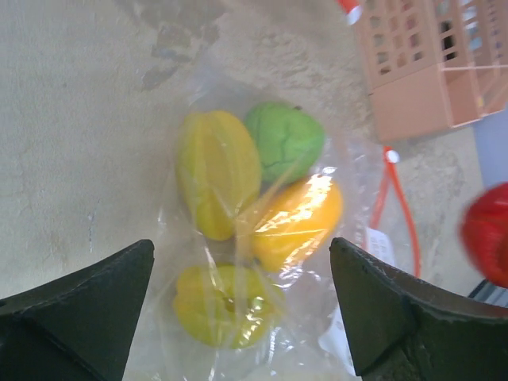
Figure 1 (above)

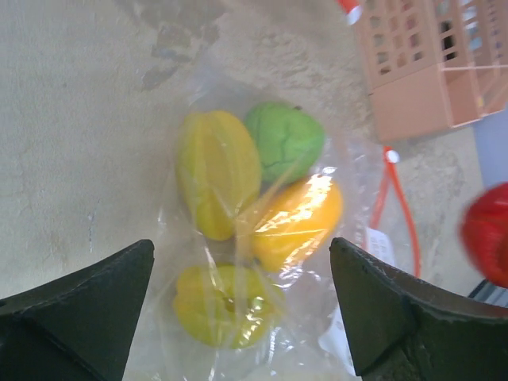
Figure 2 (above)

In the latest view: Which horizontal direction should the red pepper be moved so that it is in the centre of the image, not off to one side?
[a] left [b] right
a
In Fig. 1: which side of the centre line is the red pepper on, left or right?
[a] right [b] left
a
